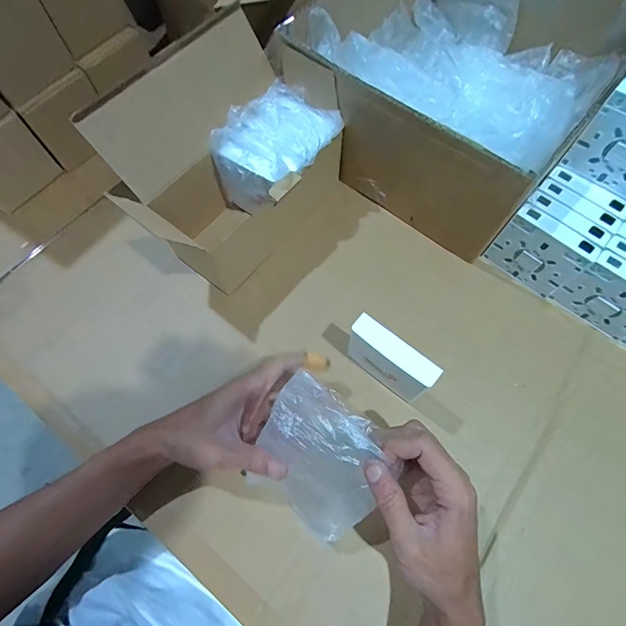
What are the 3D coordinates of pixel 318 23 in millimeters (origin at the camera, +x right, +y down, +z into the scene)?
(6, -323, 422)

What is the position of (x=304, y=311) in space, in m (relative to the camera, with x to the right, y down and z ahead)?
(-0.009, -0.002, 0.441)

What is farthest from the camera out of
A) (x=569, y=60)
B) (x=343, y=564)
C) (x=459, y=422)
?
(x=569, y=60)

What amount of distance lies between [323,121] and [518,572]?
0.49 m

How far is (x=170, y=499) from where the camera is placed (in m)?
0.36

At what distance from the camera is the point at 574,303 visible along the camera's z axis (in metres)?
0.43

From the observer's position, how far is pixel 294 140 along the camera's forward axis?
40.0cm

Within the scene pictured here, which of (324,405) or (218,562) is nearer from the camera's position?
(324,405)

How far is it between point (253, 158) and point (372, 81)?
19.4 cm

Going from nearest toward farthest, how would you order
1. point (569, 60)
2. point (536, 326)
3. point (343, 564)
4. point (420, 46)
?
point (343, 564)
point (536, 326)
point (569, 60)
point (420, 46)

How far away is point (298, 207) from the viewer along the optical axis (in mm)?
497

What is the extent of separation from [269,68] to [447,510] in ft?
1.60

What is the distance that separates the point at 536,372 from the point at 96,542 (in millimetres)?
516

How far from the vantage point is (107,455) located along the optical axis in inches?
12.60

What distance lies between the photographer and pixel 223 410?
32.2 centimetres

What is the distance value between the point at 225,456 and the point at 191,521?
10.9 cm

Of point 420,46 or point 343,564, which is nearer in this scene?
point 343,564

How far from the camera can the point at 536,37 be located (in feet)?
1.69

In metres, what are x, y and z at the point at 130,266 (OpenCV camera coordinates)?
(-0.227, -0.058, 0.471)

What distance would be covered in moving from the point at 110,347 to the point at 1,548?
20.0 centimetres

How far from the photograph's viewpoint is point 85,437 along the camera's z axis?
385 millimetres

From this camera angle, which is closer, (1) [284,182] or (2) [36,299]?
(1) [284,182]

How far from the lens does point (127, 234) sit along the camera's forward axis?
0.49 m
